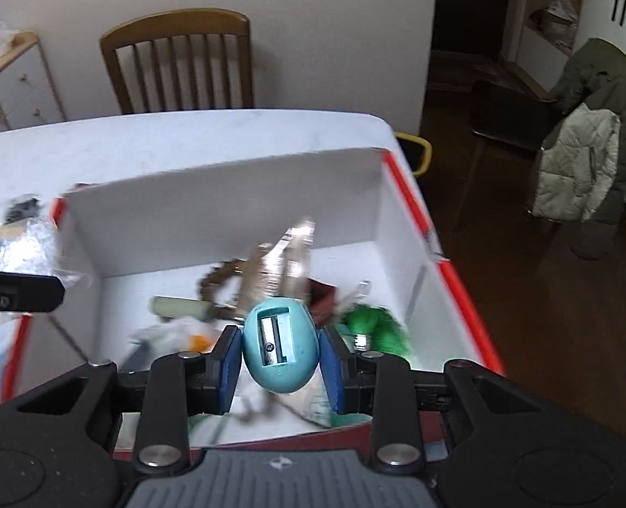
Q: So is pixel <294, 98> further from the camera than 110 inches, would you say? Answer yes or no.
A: No.
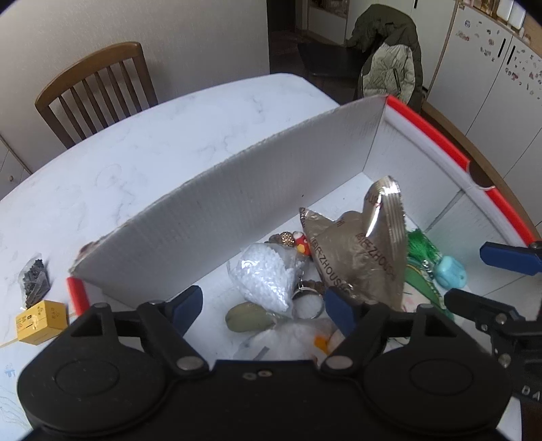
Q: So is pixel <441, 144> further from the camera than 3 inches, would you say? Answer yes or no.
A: Yes.
